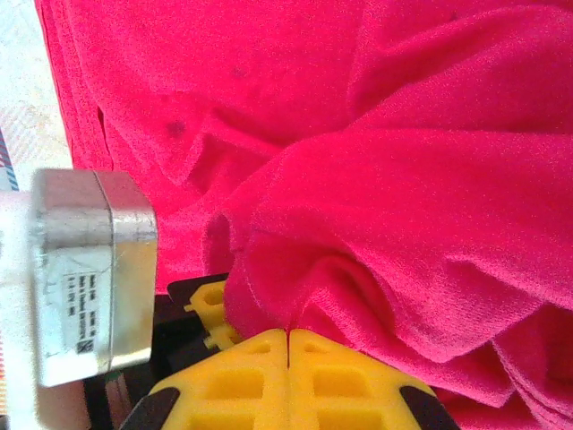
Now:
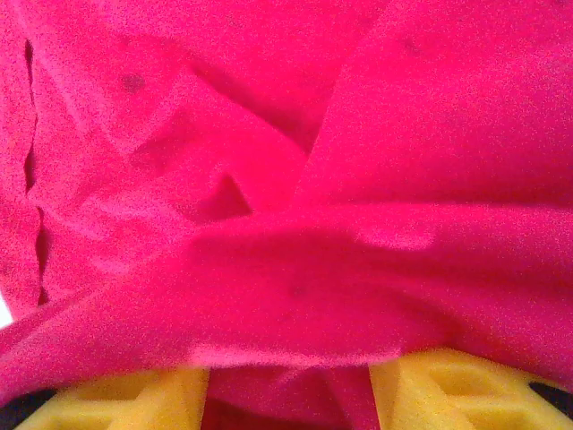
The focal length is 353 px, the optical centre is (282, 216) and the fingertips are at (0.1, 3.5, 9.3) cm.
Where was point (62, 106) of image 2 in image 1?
[129, 152]
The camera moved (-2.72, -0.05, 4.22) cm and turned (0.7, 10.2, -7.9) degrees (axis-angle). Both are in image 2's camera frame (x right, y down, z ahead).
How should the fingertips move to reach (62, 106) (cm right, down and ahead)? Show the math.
In image 1: (129, 152)
Lens distortion: small
Corrected for the turn = (129, 152) rotated by (-0.7, -10.2, 7.9) degrees = (59, 123)
Shift in y = 123 - 106 = 17 px
Pixels from centre = 123 - 216 = -93 px
Depth = (focal length · move down - pixels from centre · move ahead) / shift = (353 · (-0.05) - (-93) · 4.22) / 17 = (-17.65 - (-392.46)) / 17 = 374.81 / 17 = 22.0 cm
Right of the camera ≈ -13.9 cm
Down from the camera ≈ -6.9 cm
Offset = (right, down, depth) - fingertips = (-13.9, -6.9, 22.0) - (0.1, 3.5, 9.3) = (-14.0, -10.4, 12.7) cm
Would the fingertips close on that exact spot? no
